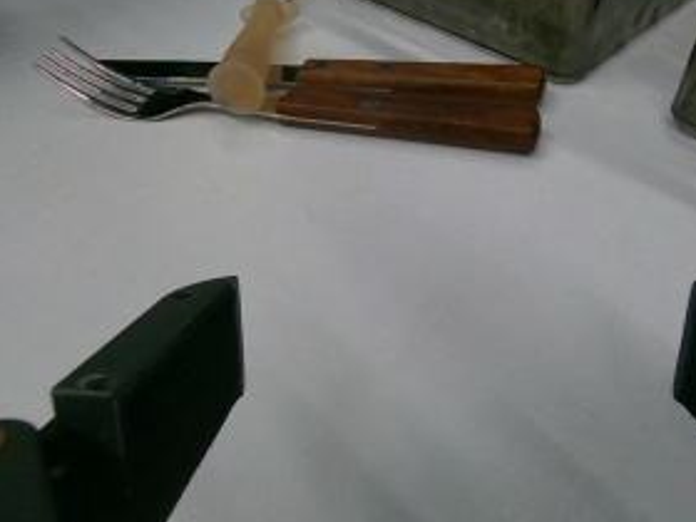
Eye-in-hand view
### Which one is more distant from the lens: the surface at [95, 175] or the surface at [321, 306]? Reply in plain English.
I think the surface at [95, 175].

### When you look at this photo, can you tell me which of the two, the point at [247, 60] or the fork at [103, 83], is positioned farther away from the camera that took it? Reply in plain English.
The fork is further away.

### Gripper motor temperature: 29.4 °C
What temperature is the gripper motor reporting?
The gripper motor is reporting 29.4 °C.

### Which of the surface at [297, 515] and the surface at [443, 41] is at the greater distance from the camera? Reply in plain English.
I think the surface at [443, 41].

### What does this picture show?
A fork and another utensil with wooden handles lie on a white surface with a pale tan object across them, seen between the dark jaws of a gripper.

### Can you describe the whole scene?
A white surface holds a fork and another utensil side by side, both with brown wooden handles, and a pale tan object rests across them. Part of a greenish-grey container is visible at the top, with another dark object at the right edge. The black jaws of a gripper reach in from the left and right.

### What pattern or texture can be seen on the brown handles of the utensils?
Wood grain

